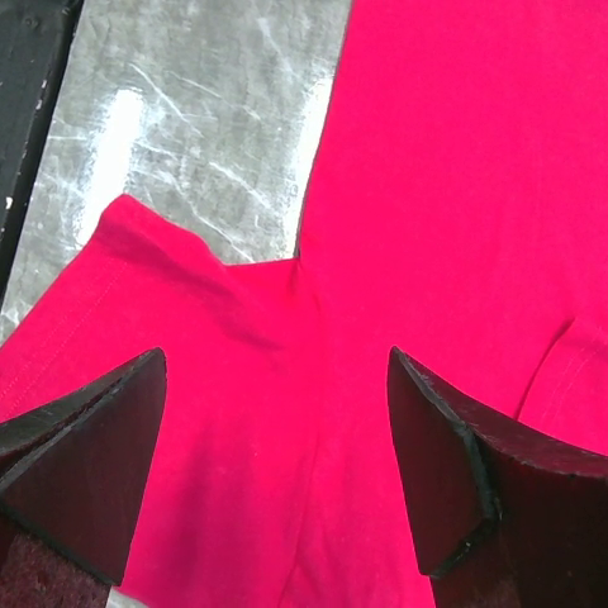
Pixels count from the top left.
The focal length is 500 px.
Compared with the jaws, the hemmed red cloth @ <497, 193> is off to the right.
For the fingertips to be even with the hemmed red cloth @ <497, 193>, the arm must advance 0.159 metres.
